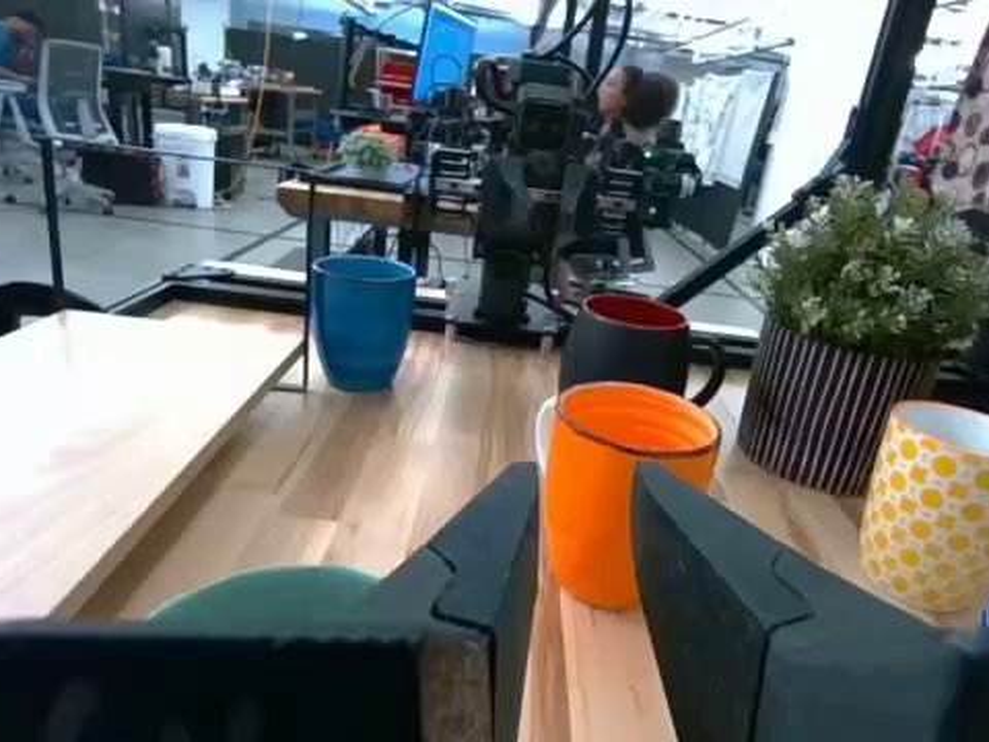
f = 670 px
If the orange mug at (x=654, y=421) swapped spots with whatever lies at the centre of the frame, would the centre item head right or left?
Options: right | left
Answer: right
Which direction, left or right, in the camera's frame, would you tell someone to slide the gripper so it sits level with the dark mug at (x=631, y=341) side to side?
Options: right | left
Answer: right
